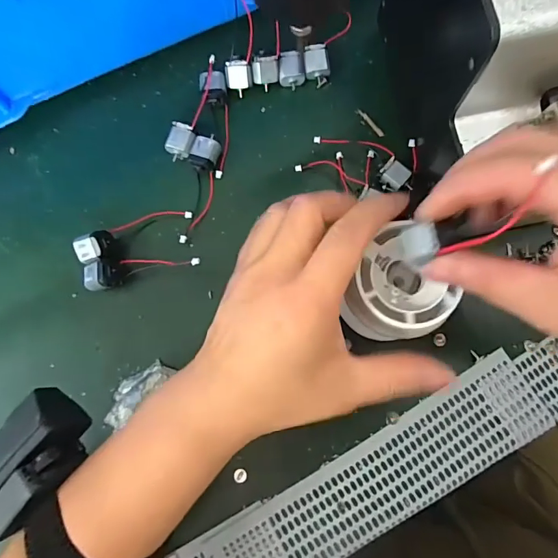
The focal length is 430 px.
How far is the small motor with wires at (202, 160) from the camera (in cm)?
30.9
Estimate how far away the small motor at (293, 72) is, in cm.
32.9
